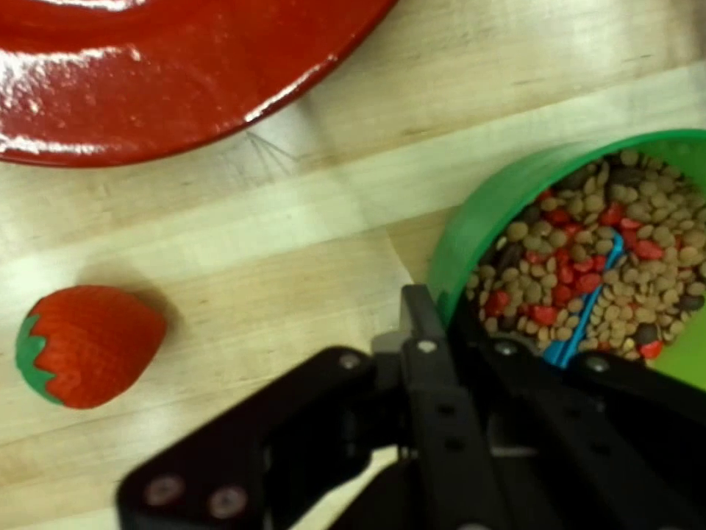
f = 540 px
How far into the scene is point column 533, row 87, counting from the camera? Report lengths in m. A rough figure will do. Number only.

0.18

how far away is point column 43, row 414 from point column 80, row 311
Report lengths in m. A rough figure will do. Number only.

0.09

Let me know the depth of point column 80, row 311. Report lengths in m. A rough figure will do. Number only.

0.19

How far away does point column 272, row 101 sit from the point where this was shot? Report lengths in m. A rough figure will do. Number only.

0.16

